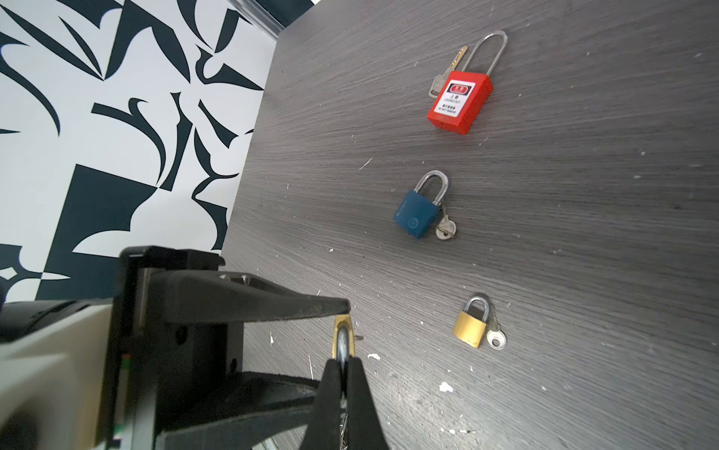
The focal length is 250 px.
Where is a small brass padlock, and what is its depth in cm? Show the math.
Location: (470, 327)
Endpoints: (464, 341), (482, 297)
Size in the image = sqrt((482 - 464)^2 + (341 - 297)^2) = 48 px
Actual size: about 3.6 cm
Distance from the camera = focal length * actual size / size in the image = 250 * 3.6 / 48 = 18.8 cm
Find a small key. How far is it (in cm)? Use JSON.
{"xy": [440, 78], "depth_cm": 27.4}
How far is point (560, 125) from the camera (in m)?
0.190
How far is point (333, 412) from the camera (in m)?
0.067
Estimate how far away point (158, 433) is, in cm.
10.0
